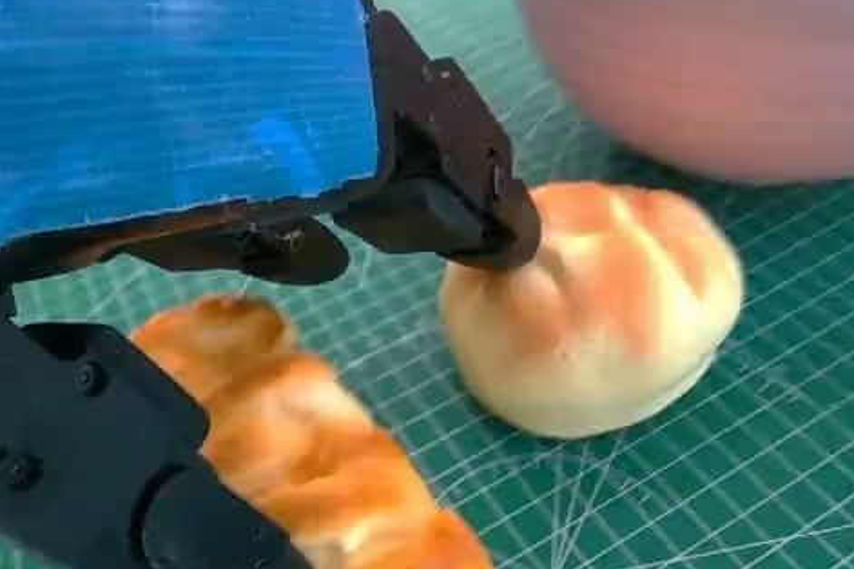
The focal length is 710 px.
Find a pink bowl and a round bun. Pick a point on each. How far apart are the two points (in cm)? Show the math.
Pink bowl: pixel (738, 40), depth ~ 17.6 cm
Round bun: pixel (604, 325), depth ~ 16.8 cm
Gap across the image ~ 8.0 cm
Depth gap = 17.6 - 16.8 = 0.8 cm
Total distance = sqrt(gap across the image**2 + depth gap**2) = sqrt(8.0**2 + 0.8**2) = 8.0 cm
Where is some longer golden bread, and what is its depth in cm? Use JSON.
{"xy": [325, 530], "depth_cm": 13.6}
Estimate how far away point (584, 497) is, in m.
0.180
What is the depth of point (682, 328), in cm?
16.9
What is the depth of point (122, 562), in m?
0.084
